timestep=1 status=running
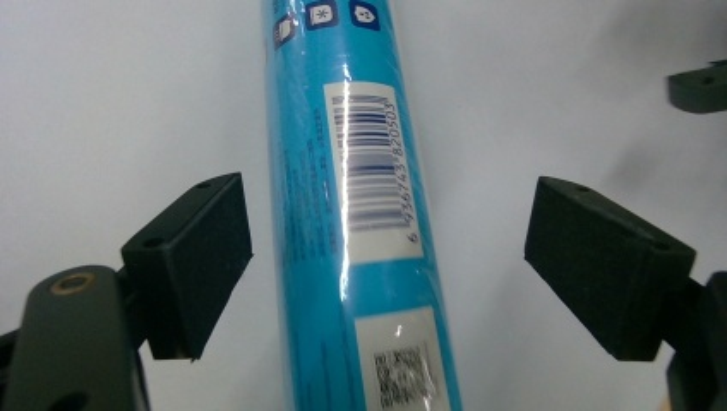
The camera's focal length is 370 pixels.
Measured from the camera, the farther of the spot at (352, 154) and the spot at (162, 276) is the spot at (352, 154).
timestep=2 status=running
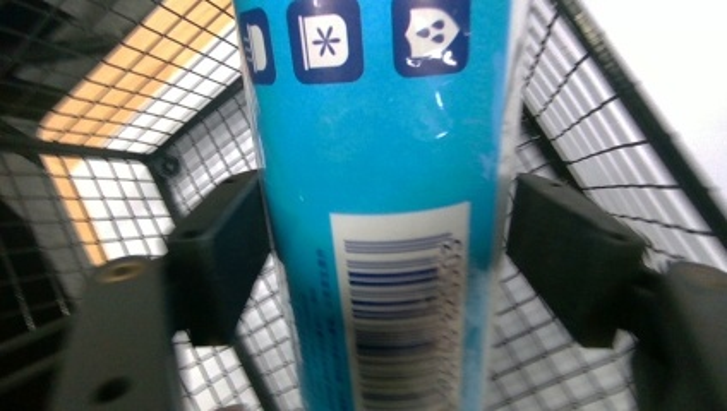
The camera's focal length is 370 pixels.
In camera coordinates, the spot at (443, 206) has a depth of 6.8 cm.
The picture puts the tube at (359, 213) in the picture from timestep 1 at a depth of 11.3 cm.
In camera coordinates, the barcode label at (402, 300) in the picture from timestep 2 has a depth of 7.3 cm.
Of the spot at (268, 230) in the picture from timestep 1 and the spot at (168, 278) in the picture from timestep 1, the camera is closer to the spot at (168, 278) in the picture from timestep 1.
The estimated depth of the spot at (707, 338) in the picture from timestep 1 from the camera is 6.0 cm.
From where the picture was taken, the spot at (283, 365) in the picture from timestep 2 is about 22.5 cm away.
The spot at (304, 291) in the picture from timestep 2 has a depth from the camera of 7.9 cm.
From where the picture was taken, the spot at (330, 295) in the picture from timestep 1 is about 10.8 cm away.
